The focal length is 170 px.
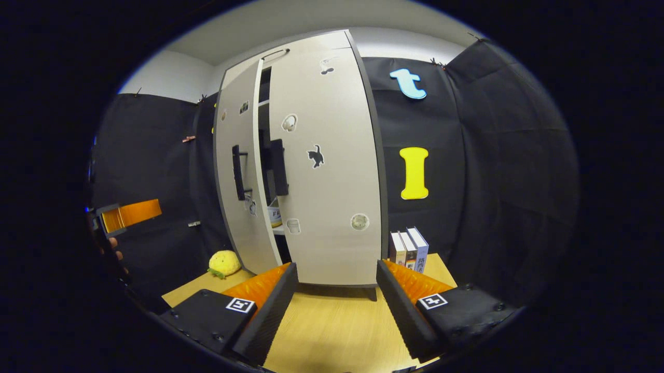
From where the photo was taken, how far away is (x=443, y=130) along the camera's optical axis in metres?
0.71

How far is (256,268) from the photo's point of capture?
1.438 feet

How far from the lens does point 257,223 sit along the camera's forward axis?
0.34m

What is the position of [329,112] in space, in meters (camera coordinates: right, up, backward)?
(-0.008, 0.204, -0.340)

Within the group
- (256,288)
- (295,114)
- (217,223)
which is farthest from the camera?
(217,223)

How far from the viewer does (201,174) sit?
86.2 centimetres

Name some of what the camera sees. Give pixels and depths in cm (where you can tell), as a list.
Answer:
- tall pale two-door shoe cabinet (312,166): 37.0 cm
- light wooden table (332,327)

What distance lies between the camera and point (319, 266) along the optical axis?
1.411ft

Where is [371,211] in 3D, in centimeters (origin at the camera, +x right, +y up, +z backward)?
(9.0, -5.5, -36.9)

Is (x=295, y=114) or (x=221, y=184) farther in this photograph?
(x=221, y=184)

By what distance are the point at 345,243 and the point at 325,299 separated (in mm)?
342

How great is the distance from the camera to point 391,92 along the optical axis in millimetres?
725

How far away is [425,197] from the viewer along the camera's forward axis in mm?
787

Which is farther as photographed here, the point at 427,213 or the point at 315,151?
the point at 427,213

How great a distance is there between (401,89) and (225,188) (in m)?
1.02

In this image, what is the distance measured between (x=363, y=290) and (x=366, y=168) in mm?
535

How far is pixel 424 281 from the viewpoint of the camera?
0.09m

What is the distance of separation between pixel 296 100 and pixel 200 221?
112.6cm
